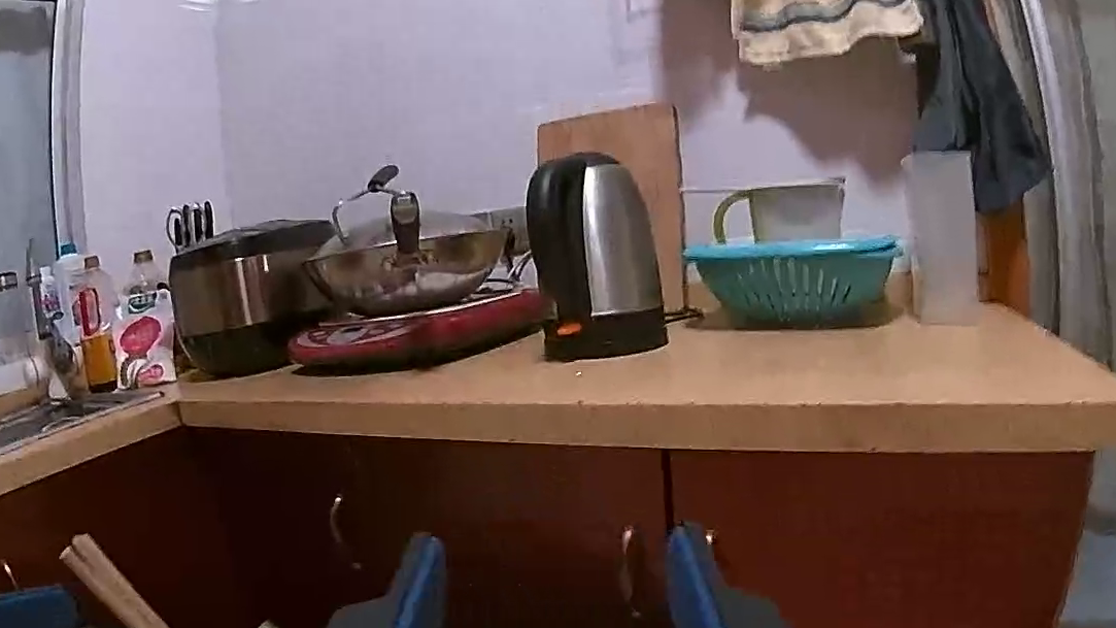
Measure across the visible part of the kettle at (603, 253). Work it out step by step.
Real size: about 13.8 cm
Opposite edges: (535, 263), (654, 246)
Apparent size = sqrt((654 - 535)^2 + (263 - 246)^2) = 120 px
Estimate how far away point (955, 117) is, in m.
0.695
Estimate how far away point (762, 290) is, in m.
0.733
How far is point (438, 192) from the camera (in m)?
1.188
